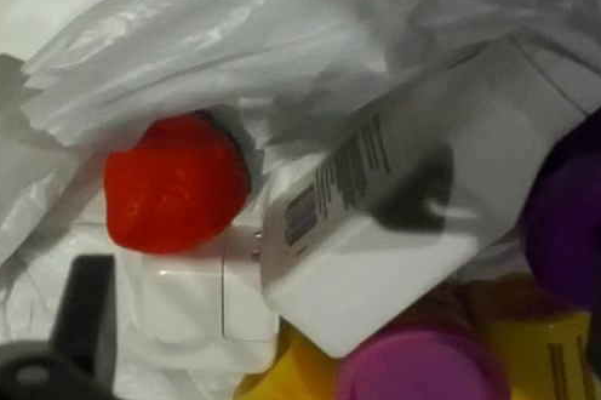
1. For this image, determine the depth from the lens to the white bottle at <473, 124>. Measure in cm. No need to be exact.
23
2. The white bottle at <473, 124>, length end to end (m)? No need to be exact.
0.10
